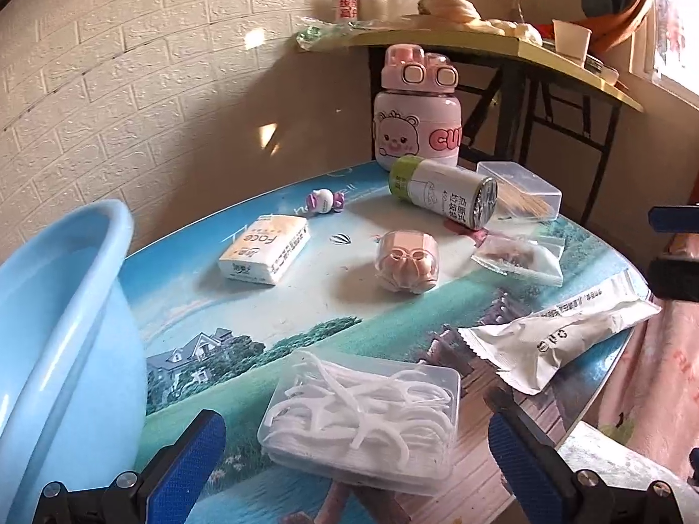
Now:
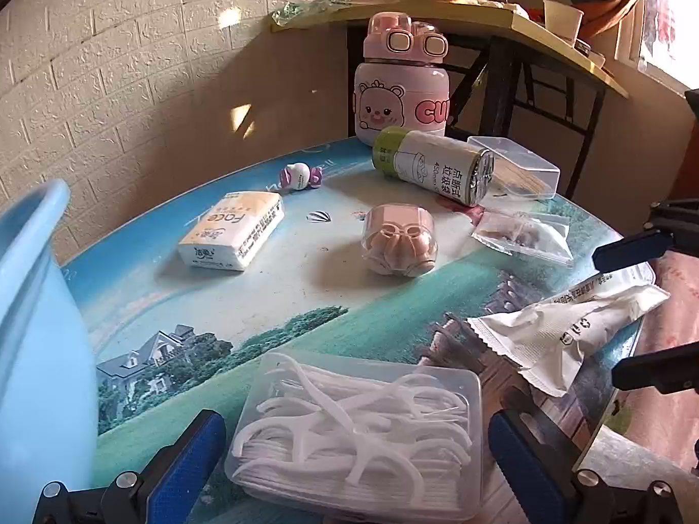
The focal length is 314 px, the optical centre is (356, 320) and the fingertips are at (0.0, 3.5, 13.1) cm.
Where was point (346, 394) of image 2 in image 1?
[354, 384]
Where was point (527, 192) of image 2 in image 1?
[530, 215]
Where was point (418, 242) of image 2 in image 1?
[421, 265]
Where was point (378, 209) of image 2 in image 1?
[389, 235]
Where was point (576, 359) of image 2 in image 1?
[552, 364]
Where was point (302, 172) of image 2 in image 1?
[326, 197]
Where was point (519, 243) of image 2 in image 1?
[514, 264]
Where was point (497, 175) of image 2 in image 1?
[503, 199]
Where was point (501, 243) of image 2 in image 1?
[498, 264]
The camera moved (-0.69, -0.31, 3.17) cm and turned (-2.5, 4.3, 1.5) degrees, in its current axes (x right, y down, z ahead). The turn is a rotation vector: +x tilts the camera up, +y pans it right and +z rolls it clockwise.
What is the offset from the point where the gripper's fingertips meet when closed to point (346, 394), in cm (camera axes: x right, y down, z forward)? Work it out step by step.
In image 1: (354, 384)
Lens distortion: small
Corrected for the turn = (354, 384) rotated by (2.5, -4.3, -1.5) degrees = (332, 370)
Disparity in y = 370 − 394 = -24 px
Pixels from centre = 370 − 320 = 50 px
Depth = (focal length × move down − pixels from centre × move ahead) ÷ disparity = (314 × (-0.31) − 50 × 3.17) ÷ (-24) = (-97.34 − 158.5) ÷ (-24) = -255.84 ÷ (-24) = 10.7 cm
Right of the camera = (x − centre x) × depth ÷ focal length = (346 − 356) × 10.7 ÷ 314 = -0.3 cm
Down from the camera = (y − centre y) × depth ÷ focal length = (394 − 320) × 10.7 ÷ 314 = 2.5 cm
Offset = (right, down, depth) − fingertips = (-0.3, 2.5, 10.7) − (0.0, 3.5, 13.1) = (-0.3, -1.0, -2.4) cm
If I closed now, would that point be between the fingertips? maybe
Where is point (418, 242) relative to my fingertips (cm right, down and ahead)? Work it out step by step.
In image 1: (421, 265)
Lens distortion: small
Corrected for the turn = (421, 265) rotated by (2.5, -4.3, -1.5) degrees = (396, 250)
Disparity in x = 396 − 418 = -22 px
Pixels from centre = 396 − 356 = 40 px
Depth = (focal length × move right − pixels from centre × move ahead) ÷ disparity = (314 × (-0.69) − 40 × 3.17) ÷ (-22) = (-216.66 − 126.8) ÷ (-22) = -343.46 ÷ (-22) = 15.6 cm
Right of the camera ≈ 3.2 cm
Down from the camera ≈ -4.0 cm
Offset = (right, down, depth) − fingertips = (3.2, -4.0, 15.6) − (0.0, 3.5, 13.1) = (3.2, -7.5, 2.5) cm
If I closed now, would that point be between the fingertips? no
